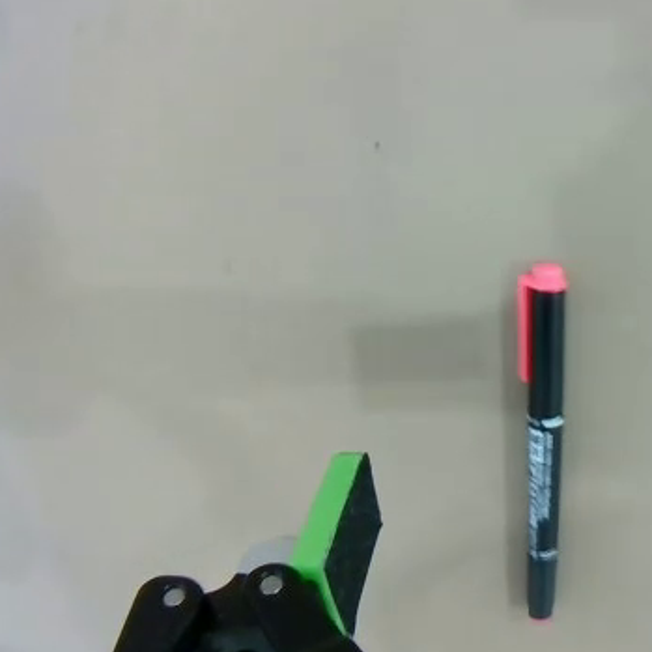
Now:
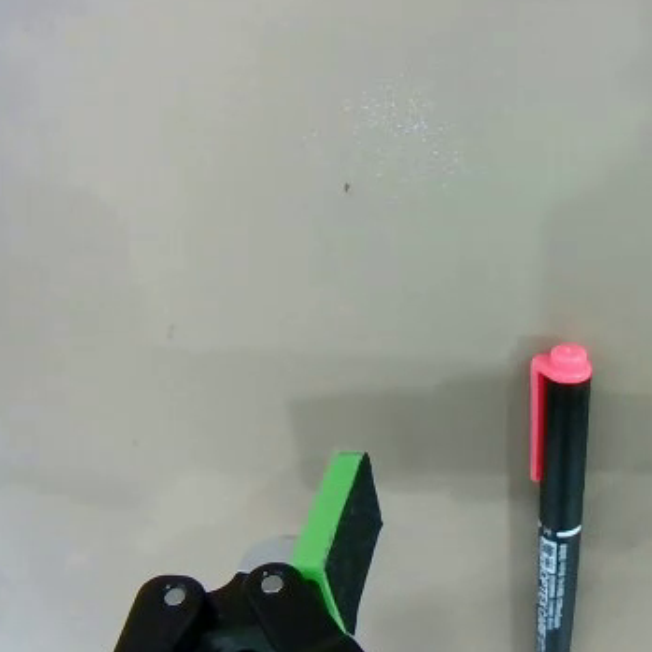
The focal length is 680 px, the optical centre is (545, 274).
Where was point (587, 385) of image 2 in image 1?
[563, 295]
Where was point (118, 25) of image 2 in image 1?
[198, 26]
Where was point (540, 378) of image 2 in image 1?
[526, 292]
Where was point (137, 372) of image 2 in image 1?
[198, 307]
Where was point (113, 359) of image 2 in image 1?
[177, 297]
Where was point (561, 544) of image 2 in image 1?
[547, 434]
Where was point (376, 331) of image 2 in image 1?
[400, 261]
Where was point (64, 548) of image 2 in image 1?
[110, 483]
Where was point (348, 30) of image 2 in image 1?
[382, 33]
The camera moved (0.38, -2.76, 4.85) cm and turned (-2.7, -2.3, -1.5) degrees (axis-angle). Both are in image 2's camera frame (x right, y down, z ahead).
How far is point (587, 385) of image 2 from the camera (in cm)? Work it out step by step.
Same point in image 1: (563, 295)
Lens distortion: small
Corrected for the turn = (563, 295) rotated by (2.7, 2.3, 1.5) degrees = (590, 264)
Shift in y = 264 - 385 = -121 px
Pixels from centre = 264 - 274 = -10 px
Depth = (focal length × move down - pixels from centre × move ahead) / shift = (680 × (-2.76) - (-10) × 4.85) / (-121) = (-1876.8 - (-48.5)) / (-121) = -1828.3 / (-121) = 15.1 cm
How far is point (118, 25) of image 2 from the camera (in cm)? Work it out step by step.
Same point in image 1: (198, 26)
Lens distortion: too large to triangulate
Depth by eye ≈ 12.7 cm
